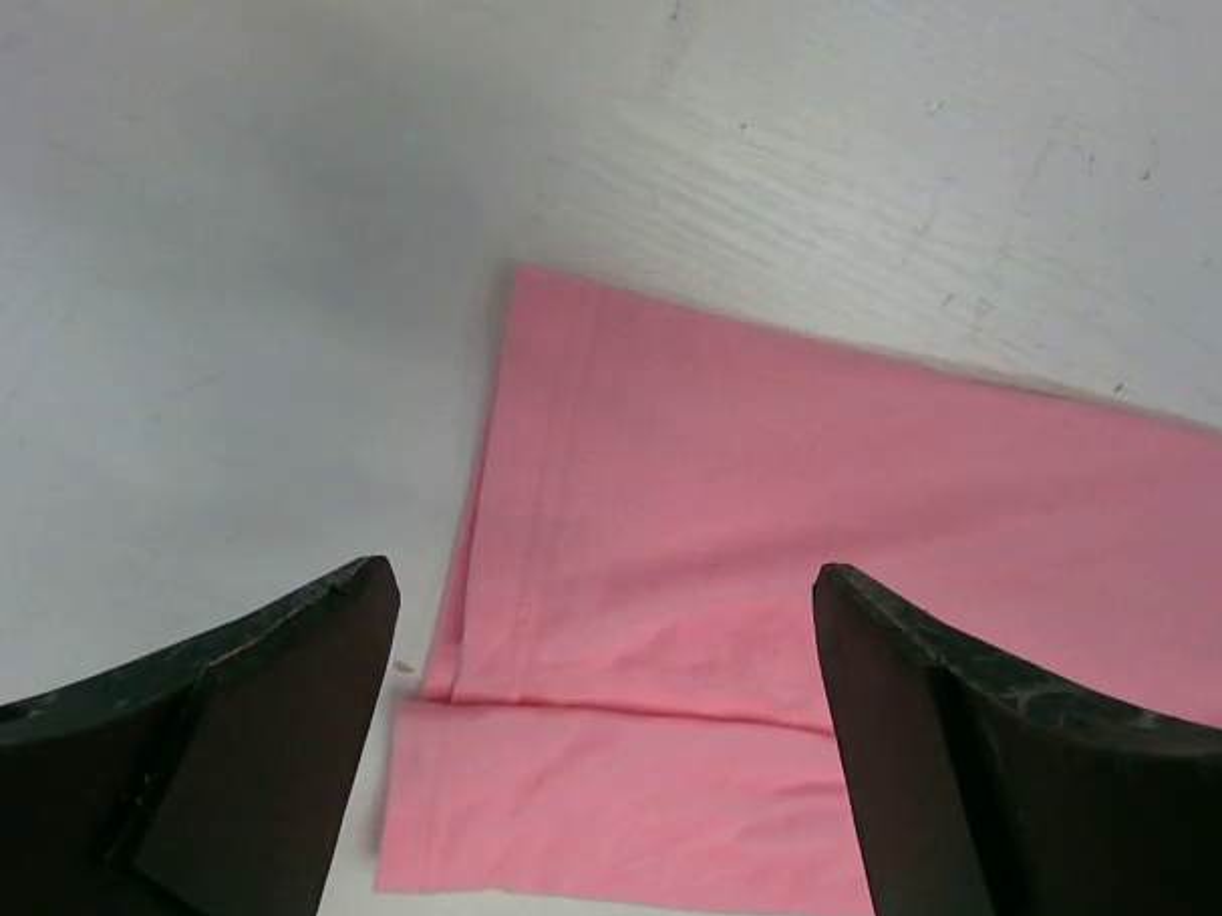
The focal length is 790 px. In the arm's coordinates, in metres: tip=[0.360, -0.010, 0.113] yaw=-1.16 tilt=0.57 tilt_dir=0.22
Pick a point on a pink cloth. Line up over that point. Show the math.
Pink cloth: pixel (619, 735)
Where the gripper would land: (576, 446)
Error right in the picture ~ 0.013 m
Error up in the picture ~ -0.106 m
Picture right, in the arm's axes = (cos(yaw), sin(yaw)) = (cos(-1.16), sin(-1.16)) = (0.399, -0.917)
Picture up, in the arm's axes = (-sin(yaw), cos(yaw)) = (0.917, 0.399)
Move = error right * picture right + error up * picture up = 0.013 * (0.399, -0.917) + (-0.106) * (0.917, 0.399) = (-0.092, -0.054) m
Target = tip + move = (0.360, -0.010) + (-0.092, -0.054) = (0.268, -0.064) m
Length of the move = sqrt((-0.092)**2 + (-0.054)**2) = 0.107 m
Already lined up (within 0.02 m)? 0.107 >= 0.02, so no
